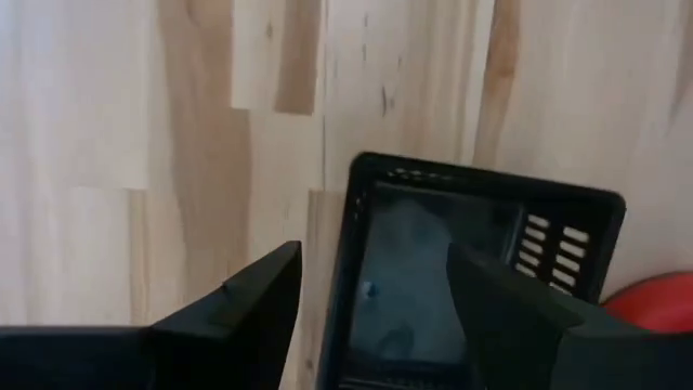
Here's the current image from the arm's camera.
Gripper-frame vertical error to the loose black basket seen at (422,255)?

Shift 4.8cm down.

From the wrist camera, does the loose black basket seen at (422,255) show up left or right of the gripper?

That's right.

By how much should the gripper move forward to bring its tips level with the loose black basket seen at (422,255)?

It's 8.8cm.

